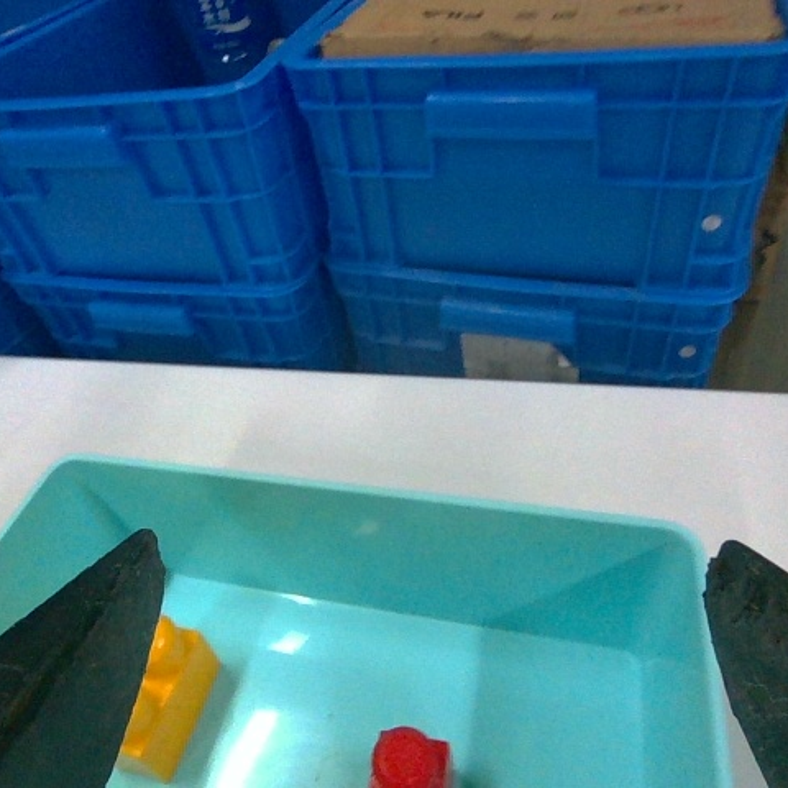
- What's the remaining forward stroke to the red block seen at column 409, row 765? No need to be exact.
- Depth-wise, along the approach, the red block seen at column 409, row 765 lies in front of the fingers by 0.08m.
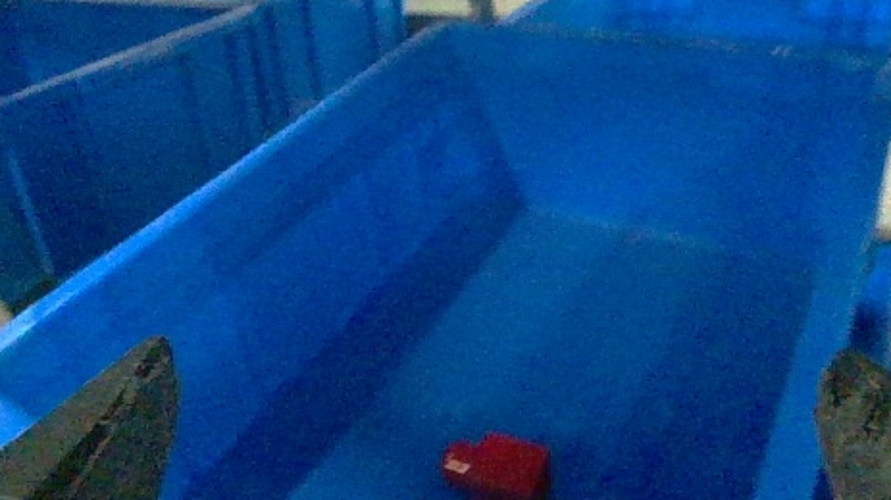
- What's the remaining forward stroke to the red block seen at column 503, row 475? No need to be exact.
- Depth-wise, along the approach, the red block seen at column 503, row 475 lies in front of the fingers by 0.21m.
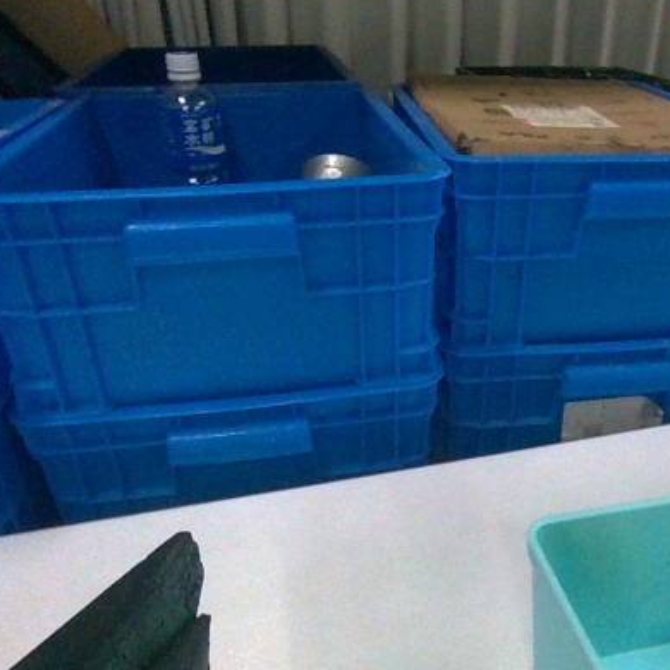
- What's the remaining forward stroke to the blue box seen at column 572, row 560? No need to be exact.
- Depth-wise, along the approach, the blue box seen at column 572, row 560 lies in front of the fingers by 0.17m.
